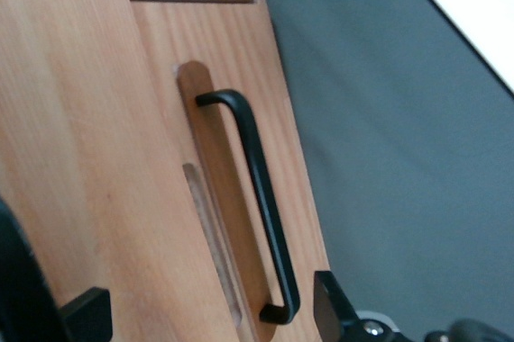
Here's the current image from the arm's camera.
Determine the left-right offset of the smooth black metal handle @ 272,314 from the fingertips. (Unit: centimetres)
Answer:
4.0 cm to the right
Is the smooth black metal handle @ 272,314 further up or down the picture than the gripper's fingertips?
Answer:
down
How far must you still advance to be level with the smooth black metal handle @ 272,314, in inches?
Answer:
3.3 in
